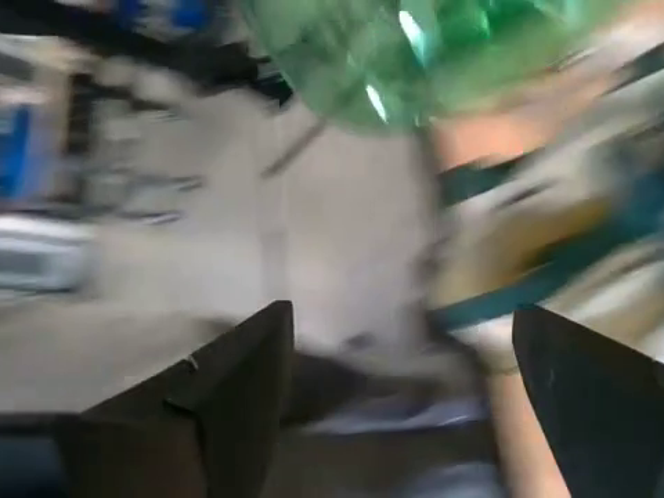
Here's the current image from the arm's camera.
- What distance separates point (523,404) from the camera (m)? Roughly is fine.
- 0.35 m
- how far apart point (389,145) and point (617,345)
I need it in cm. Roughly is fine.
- 179 cm
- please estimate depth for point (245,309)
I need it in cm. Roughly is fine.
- 255 cm
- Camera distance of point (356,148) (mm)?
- 1972 mm
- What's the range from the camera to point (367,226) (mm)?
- 1824 mm
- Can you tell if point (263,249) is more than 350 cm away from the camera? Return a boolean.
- false
